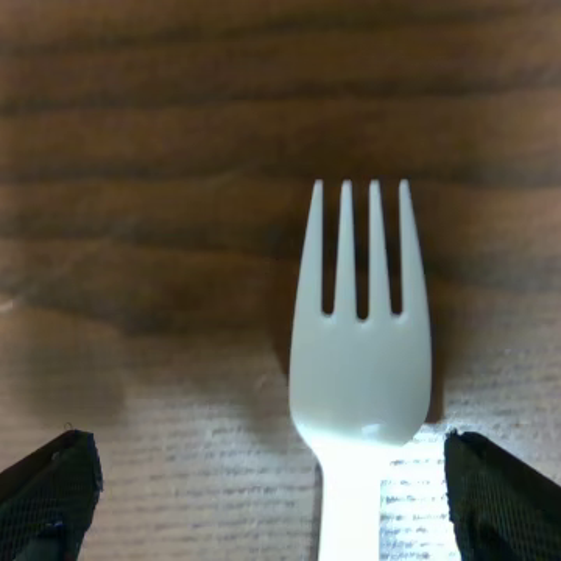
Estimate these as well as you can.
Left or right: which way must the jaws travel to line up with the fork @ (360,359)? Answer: right
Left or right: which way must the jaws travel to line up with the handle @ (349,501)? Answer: right
